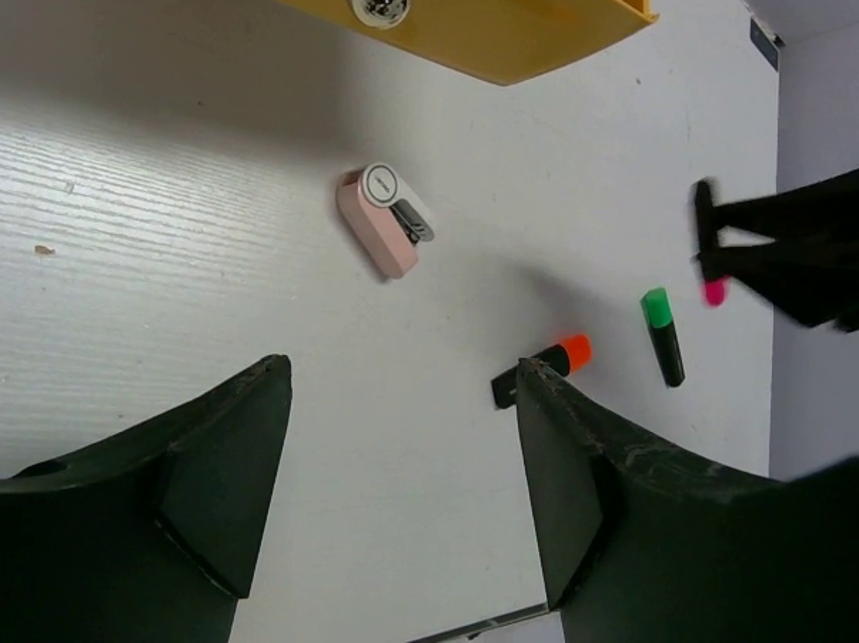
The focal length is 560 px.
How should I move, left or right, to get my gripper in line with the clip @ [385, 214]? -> The clip @ [385, 214] lies to the gripper's left.
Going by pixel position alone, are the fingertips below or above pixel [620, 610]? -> The fingertips appear above pixel [620, 610] in the photo.
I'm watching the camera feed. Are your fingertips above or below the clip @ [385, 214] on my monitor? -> In the image, the fingertips are below the clip @ [385, 214].
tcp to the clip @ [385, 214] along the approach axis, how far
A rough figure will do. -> Ignoring sideways offset, the clip @ [385, 214] is ahead of the fingertips along the approach axis by 6 inches.
